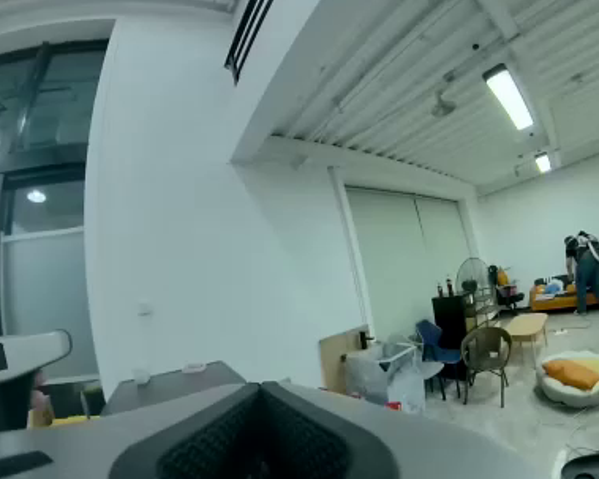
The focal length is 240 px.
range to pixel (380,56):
137 centimetres
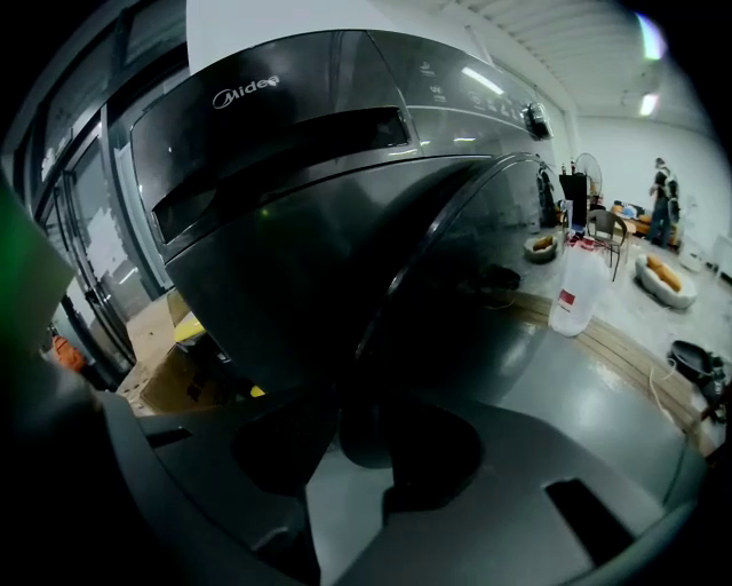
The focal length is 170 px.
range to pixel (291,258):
11 centimetres
